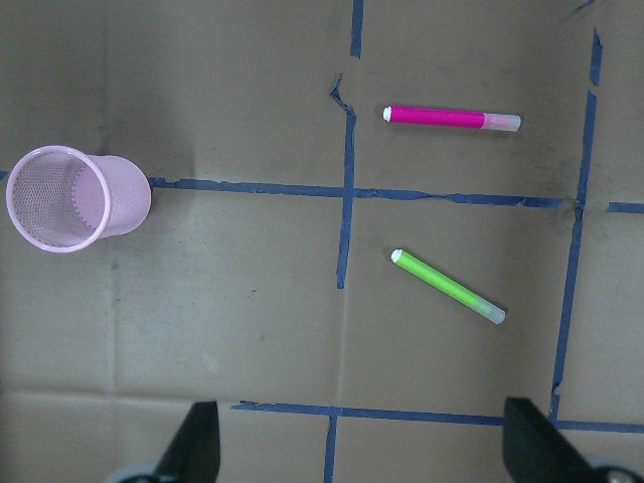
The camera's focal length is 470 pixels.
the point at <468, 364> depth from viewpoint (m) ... 0.501
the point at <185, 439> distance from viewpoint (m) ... 0.120
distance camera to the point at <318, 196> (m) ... 0.482
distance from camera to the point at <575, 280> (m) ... 0.487
